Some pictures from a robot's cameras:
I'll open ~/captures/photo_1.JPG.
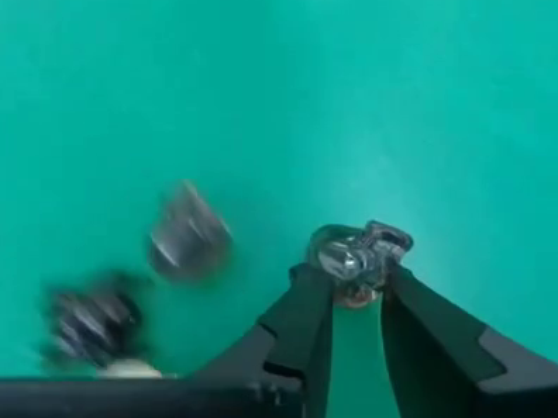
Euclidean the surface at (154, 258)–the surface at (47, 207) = 37 millimeters
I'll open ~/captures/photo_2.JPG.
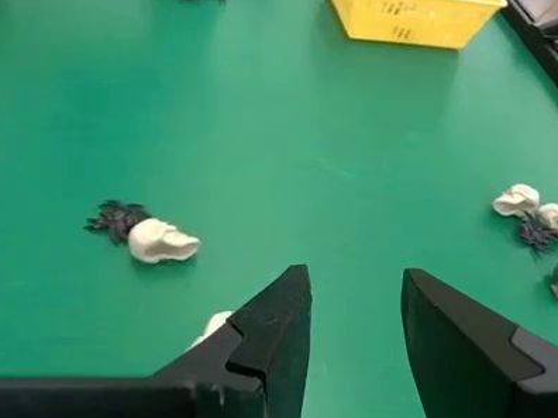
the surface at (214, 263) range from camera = 252 millimeters
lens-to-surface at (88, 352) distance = 212 millimeters
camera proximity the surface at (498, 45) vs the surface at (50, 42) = the surface at (50, 42)
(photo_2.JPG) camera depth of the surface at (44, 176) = 271 millimeters
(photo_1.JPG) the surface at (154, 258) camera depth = 134 millimeters
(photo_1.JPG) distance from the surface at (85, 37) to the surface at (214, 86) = 49 millimeters
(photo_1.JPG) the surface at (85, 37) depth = 159 millimeters
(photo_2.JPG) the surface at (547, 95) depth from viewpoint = 431 millimeters
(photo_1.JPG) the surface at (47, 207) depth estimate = 142 millimeters
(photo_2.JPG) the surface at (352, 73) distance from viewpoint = 394 millimeters
